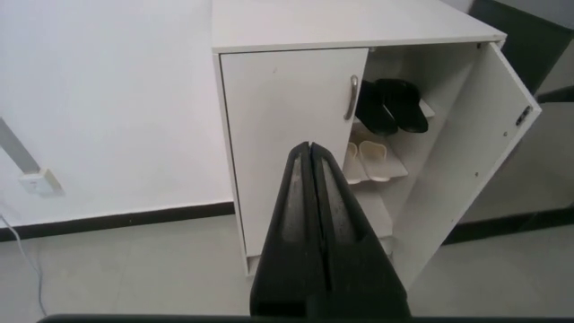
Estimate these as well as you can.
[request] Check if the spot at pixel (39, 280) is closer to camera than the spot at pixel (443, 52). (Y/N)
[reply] N
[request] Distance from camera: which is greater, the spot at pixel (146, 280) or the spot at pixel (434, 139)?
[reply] the spot at pixel (146, 280)
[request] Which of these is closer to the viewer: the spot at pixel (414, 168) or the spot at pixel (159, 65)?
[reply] the spot at pixel (159, 65)
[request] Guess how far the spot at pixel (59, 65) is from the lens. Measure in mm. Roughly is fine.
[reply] 715 millimeters
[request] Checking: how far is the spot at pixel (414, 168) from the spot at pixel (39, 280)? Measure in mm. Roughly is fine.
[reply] 1289 millimeters
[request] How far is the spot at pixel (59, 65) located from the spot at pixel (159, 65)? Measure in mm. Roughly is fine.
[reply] 230 millimeters
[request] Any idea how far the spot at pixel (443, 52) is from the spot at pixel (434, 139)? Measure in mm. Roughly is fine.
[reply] 212 millimeters
